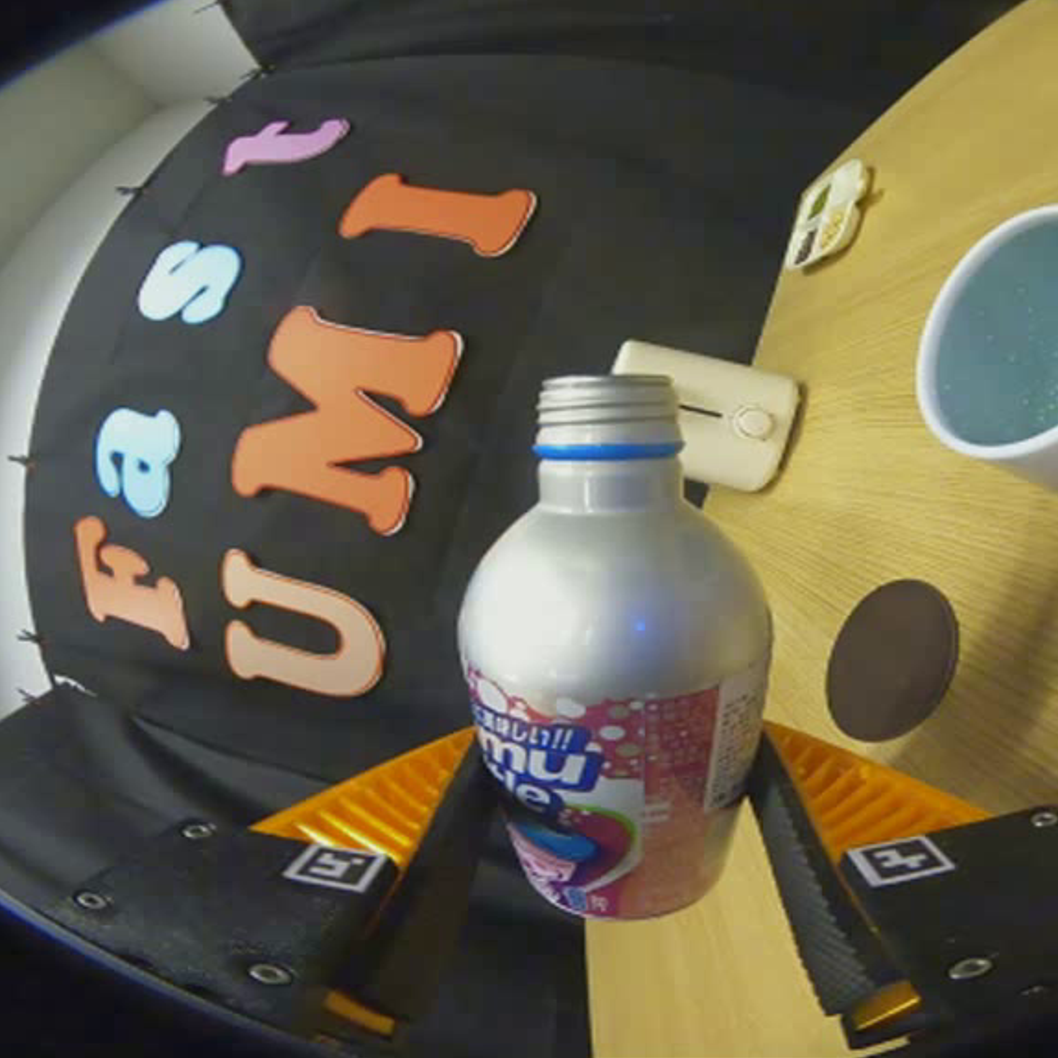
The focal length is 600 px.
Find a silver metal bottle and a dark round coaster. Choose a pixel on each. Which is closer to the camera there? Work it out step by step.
Silver metal bottle: pixel (614, 609), depth ≈ 10.1 cm
Dark round coaster: pixel (891, 658), depth ≈ 27.6 cm
Comparison: 10.1 < 27.6
Answer: silver metal bottle
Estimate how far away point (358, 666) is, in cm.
87.8
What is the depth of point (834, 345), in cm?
42.2
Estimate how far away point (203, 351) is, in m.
0.723
